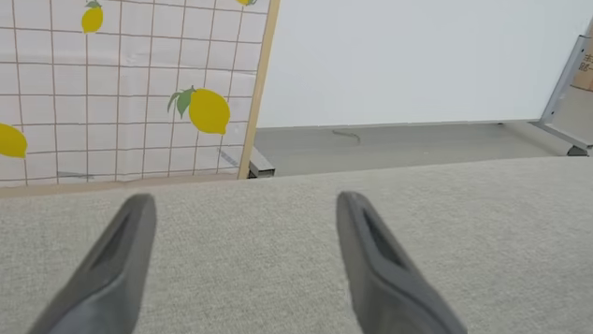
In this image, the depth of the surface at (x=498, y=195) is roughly 40cm.
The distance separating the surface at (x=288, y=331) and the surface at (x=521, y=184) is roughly 31cm.
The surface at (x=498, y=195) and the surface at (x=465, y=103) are 108cm apart.
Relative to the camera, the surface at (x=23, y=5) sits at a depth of 59cm.
